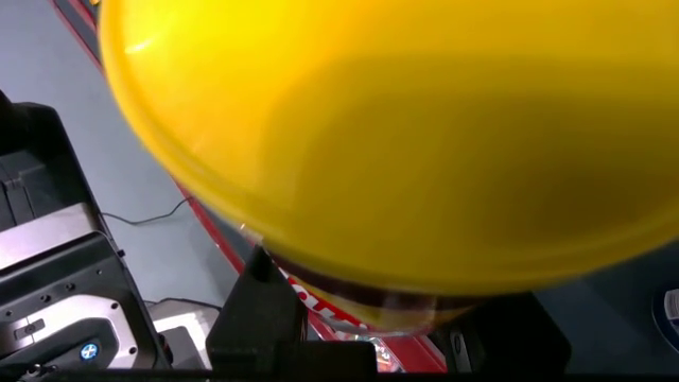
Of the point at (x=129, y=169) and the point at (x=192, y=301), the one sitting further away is the point at (x=129, y=169).
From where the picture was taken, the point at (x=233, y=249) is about 1121 mm away.
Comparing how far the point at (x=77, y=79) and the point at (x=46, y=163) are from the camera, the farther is the point at (x=77, y=79).
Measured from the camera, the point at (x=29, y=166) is 489 mm away.
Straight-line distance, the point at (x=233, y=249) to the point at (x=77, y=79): 1142 mm.
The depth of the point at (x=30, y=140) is 499 mm.
